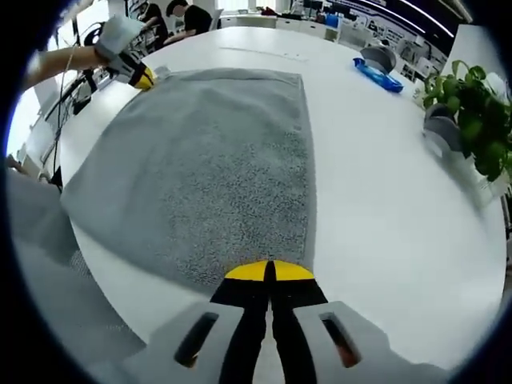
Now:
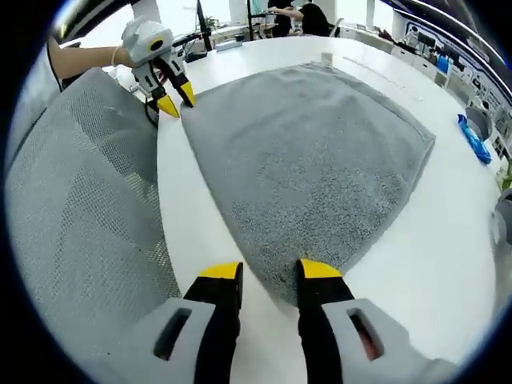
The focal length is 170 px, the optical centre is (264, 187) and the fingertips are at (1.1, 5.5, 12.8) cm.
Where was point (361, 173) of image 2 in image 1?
[257, 153]
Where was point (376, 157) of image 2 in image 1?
[260, 128]
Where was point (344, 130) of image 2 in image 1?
[217, 124]
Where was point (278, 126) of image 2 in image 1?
[159, 163]
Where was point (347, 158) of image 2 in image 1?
[236, 148]
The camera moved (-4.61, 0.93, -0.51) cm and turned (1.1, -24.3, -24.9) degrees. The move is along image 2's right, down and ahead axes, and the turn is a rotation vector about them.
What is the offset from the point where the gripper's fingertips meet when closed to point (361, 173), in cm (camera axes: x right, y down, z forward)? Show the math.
Same point in image 1: (257, 153)
Lens distortion: too large to triangulate
Depth ≈ 15.8 cm
Right of the camera ≈ 10.1 cm
Down from the camera ≈ -1.5 cm
Offset = (right, down, depth) − fingertips = (10.1, -1.5, 15.8) − (1.1, 5.5, 12.8) = (9.0, -7.0, 3.0) cm
Between the fingers? no
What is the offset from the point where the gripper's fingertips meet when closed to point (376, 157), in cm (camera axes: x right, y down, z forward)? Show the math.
Same point in image 1: (260, 128)
Lens distortion: too large to triangulate
Depth ≈ 16.7 cm
Right of the camera ≈ 13.2 cm
Down from the camera ≈ -3.5 cm
Offset = (right, down, depth) − fingertips = (13.2, -3.5, 16.7) − (1.1, 5.5, 12.8) = (12.1, -9.0, 3.9) cm
Between the fingers? no
